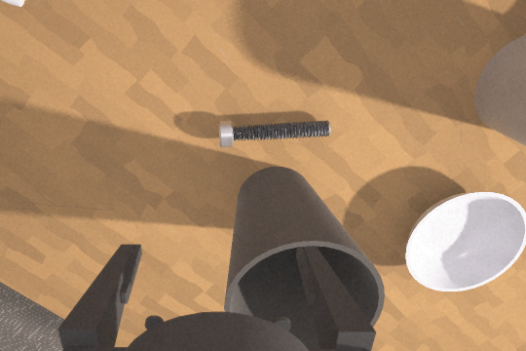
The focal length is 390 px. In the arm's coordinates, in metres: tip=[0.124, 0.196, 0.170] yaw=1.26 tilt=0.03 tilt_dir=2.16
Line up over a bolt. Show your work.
Bolt: pixel (272, 131)
Where the gripper would land: (217, 139)
Error right in the picture ≈ 0.037 m
Error up in the picture ≈ 0.011 m
Picture right, in the arm's axes = (cos(yaw), sin(yaw)) = (cos(1.26), sin(1.26)) = (0.306, 0.952)
Picture up, in the arm's axes = (-sin(yaw), cos(yaw)) = (-0.952, 0.306)
Move = error right × picture right + error up × picture up = 0.037 × (0.306, 0.952) + 0.011 × (-0.952, 0.306) = (0.001, 0.039) m
New position = tip + move = (0.124, 0.196) + (0.001, 0.039) = (0.125, 0.235) m
Length of the move = √(0.001² + 0.039²) = 0.039 m
Already lined up (within 0.02 m)? 0.039 ≥ 0.02, so no
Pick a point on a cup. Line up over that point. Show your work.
Cup: pixel (285, 224)
Where the gripper would land: (217, 139)
Error right in the picture ≈ 0.035 m
Error up in the picture ≈ -0.012 m
Picture right, in the arm's axes = (cos(yaw), sin(yaw)) = (cos(1.26), sin(1.26)) = (0.306, 0.952)
Picture up, in the arm's axes = (-sin(yaw), cos(yaw)) = (-0.952, 0.306)
Move = error right × picture right + error up × picture up = 0.035 × (0.306, 0.952) + (-0.012) × (-0.952, 0.306) = (0.022, 0.030) m
New position = tip + move = (0.124, 0.196) + (0.022, 0.030) = (0.146, 0.226) m
Length of the move = √(0.022² + 0.030²) = 0.037 m
Already lined up (within 0.02 m)? 0.037 ≥ 0.02, so no
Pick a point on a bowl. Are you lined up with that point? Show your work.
Bowl: pixel (467, 241)
Where the gripper would land: (217, 139)
Error right in the picture ≈ 0.207 m
Error up in the picture ≈ -0.087 m
Picture right, in the arm's axes = (cos(yaw), sin(yaw)) = (cos(1.26), sin(1.26)) = (0.306, 0.952)
Picture up, in the arm's axes = (-sin(yaw), cos(yaw)) = (-0.952, 0.306)
Move = error right × picture right + error up × picture up = 0.207 × (0.306, 0.952) + (-0.087) × (-0.952, 0.306) = (0.146, 0.170) m
New position = tip + move = (0.124, 0.196) + (0.146, 0.170) = (0.270, 0.366) m
Length of the move = √(0.146² + 0.170²) = 0.224 m
Lined up (within 0.02 m)? 0.224 ≥ 0.02, so no
